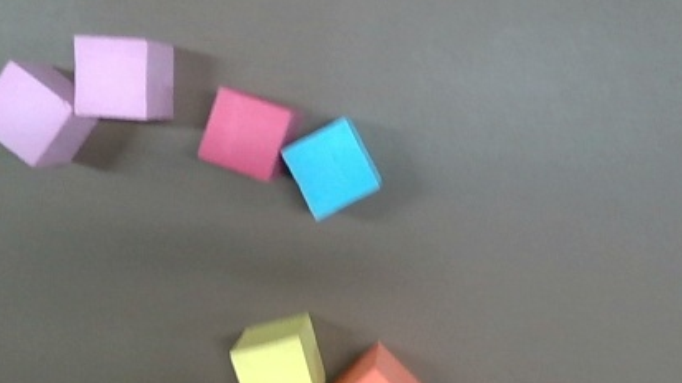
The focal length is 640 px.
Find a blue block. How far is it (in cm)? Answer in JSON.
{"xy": [334, 172], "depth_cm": 50.7}
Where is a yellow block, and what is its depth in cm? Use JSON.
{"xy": [276, 357], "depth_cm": 52.0}
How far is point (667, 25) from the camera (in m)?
0.55
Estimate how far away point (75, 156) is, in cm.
57.2
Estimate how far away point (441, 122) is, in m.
0.56
